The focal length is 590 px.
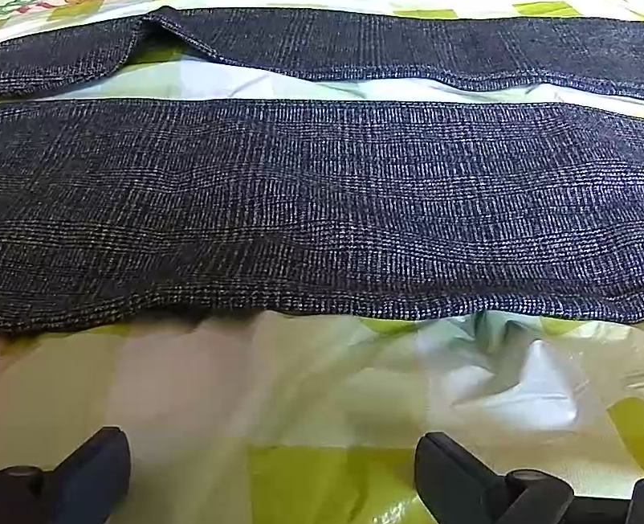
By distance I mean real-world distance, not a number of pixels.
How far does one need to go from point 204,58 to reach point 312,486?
288mm

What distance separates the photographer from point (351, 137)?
302mm

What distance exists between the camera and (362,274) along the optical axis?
0.762 feet

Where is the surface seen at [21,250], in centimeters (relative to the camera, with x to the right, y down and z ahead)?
(-12.7, -0.6, 23.3)

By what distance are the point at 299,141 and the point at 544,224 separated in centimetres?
12.5

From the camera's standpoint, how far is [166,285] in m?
0.215

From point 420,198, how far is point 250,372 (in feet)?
0.429

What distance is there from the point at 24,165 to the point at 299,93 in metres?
0.155

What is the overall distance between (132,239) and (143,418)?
99 mm

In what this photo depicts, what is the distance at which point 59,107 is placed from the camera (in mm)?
327

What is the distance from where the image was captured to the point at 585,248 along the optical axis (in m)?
0.244

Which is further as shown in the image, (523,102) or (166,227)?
(523,102)

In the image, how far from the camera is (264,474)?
153 millimetres

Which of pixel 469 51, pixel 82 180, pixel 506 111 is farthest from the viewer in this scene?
pixel 469 51

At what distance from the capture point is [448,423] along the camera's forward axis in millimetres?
166

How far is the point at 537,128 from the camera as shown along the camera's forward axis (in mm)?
302

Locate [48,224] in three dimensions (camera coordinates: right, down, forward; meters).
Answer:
(-0.119, -0.018, 0.244)

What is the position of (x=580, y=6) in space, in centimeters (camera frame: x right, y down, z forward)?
(25.6, -25.1, 51.2)

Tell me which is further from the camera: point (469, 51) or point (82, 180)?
point (469, 51)

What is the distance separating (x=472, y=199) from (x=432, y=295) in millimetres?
73

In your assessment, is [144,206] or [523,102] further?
[523,102]

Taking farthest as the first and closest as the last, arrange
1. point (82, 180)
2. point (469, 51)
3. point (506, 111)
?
point (469, 51) → point (506, 111) → point (82, 180)

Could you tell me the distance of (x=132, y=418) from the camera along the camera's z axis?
0.544 ft
